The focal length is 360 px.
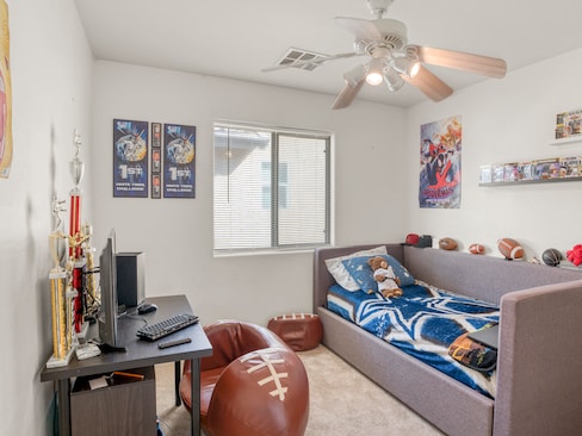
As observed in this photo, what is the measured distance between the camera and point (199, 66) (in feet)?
10.3

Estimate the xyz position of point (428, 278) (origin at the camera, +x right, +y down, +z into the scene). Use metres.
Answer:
(1.44, 0.63, 3.64)

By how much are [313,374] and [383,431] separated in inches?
33.6

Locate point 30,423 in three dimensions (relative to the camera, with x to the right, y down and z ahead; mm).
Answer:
(-907, 724, 1370)

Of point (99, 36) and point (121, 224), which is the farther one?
point (121, 224)

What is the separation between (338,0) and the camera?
2.03 metres

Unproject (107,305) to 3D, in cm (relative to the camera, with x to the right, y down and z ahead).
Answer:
(-76, 37, 161)

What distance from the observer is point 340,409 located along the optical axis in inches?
95.6

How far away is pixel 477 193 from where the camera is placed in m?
3.26

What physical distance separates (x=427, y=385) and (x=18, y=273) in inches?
84.4

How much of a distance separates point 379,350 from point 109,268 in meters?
1.94

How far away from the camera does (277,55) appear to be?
2.83 metres

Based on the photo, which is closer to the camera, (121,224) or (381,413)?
(381,413)

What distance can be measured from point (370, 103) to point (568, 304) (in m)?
2.84

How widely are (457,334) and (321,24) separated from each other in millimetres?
2165

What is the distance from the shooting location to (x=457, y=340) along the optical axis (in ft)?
6.99

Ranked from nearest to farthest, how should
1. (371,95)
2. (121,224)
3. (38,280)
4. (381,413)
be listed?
(38,280) < (381,413) < (121,224) < (371,95)

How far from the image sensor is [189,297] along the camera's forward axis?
3.36m

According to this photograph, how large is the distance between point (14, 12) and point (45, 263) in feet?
3.21

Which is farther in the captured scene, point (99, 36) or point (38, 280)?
point (99, 36)

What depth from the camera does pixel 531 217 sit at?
276 cm

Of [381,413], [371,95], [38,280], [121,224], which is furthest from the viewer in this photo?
[371,95]

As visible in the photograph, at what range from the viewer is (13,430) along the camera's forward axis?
1189mm
